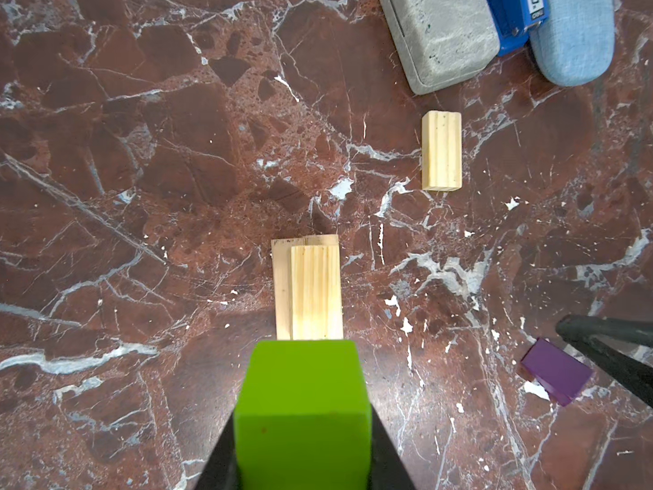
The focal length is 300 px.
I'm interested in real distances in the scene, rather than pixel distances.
Q: Judging from the image, how far is pixel [334, 147] from pixel [269, 461]? Reply in plain English.
A: About 0.232 metres apart.
Q: distance pixel [532, 309] and pixel [592, 215]
Reply in plain English.
A: They're about 0.103 metres apart.
Q: pixel [212, 253] further than 0.2 metres from cam
(Y/N)
A: Y
